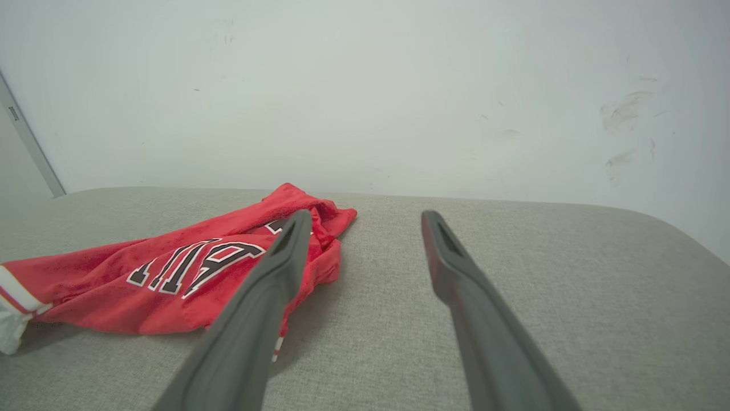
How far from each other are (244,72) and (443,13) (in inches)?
15.32

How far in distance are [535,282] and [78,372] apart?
38.7 centimetres

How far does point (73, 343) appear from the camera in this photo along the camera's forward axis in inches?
8.48

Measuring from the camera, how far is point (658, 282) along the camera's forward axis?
254 millimetres

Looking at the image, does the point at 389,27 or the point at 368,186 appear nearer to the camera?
the point at 389,27

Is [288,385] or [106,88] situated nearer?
[288,385]

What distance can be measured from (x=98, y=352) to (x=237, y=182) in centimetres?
50.0

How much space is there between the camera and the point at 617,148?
0.49 metres

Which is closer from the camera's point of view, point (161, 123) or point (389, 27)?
point (389, 27)

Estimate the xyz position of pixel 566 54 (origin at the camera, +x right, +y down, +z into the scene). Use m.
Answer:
(0.336, -0.246, 0.447)

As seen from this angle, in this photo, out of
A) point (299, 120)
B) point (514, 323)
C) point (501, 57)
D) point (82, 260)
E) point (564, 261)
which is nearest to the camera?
point (514, 323)

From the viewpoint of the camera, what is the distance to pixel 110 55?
58.6 cm

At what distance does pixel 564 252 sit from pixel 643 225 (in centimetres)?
16.5

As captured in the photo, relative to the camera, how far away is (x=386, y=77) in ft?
1.68

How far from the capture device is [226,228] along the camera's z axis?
0.29 metres

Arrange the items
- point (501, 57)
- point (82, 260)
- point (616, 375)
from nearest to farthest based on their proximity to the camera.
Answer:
point (616, 375)
point (82, 260)
point (501, 57)

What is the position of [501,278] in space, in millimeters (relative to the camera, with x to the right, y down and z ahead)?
(131, 73, 263)

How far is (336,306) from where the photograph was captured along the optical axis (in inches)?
9.41

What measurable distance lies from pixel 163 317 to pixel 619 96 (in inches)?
27.48

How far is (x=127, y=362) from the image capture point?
0.658 ft

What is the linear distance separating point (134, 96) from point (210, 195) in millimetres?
382

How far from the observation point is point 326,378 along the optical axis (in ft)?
0.62

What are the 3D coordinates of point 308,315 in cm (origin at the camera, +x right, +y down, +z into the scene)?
(-4.7, 9.5, 23.2)
